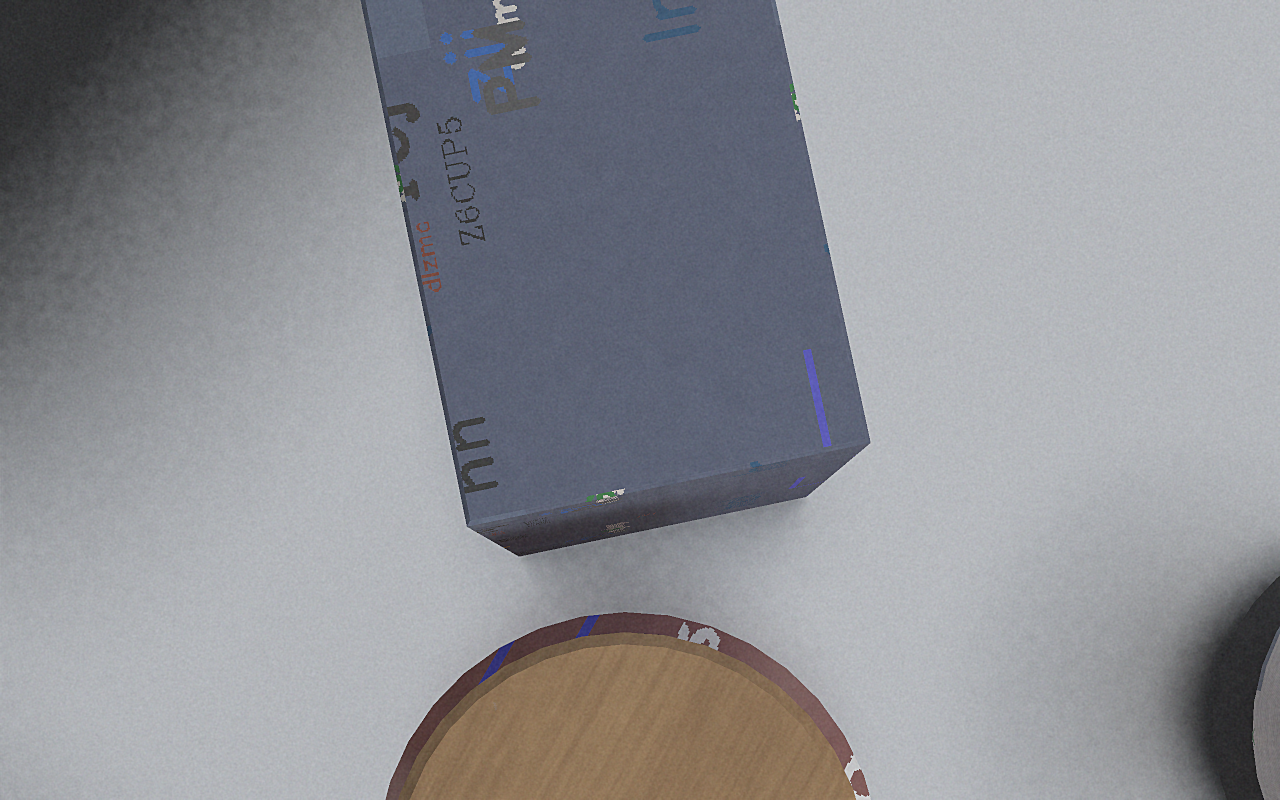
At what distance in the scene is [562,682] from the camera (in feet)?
1.467

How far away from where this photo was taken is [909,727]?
594mm

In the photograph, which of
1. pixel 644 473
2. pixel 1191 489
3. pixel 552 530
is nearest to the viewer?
pixel 644 473

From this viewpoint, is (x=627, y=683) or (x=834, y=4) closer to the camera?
(x=627, y=683)

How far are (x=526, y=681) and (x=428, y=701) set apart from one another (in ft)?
0.497

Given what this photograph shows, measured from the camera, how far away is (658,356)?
0.425m

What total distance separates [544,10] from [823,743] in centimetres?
13.0

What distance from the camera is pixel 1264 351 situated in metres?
0.601

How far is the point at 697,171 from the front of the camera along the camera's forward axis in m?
0.428

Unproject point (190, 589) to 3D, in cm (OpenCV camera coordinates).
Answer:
(-10.0, 4.2, 59.7)

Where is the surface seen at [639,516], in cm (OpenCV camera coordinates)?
(0.0, 2.3, 51.8)

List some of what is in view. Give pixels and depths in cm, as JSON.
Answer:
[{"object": "box", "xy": [616, 260], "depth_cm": 42.7}]

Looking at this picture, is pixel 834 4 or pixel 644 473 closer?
pixel 644 473

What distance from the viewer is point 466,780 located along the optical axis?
0.446 metres

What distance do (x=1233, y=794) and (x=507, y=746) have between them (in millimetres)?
206

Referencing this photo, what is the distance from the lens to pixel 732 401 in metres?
0.425

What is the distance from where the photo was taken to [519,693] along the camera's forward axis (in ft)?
1.466

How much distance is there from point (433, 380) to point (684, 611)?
0.076 metres
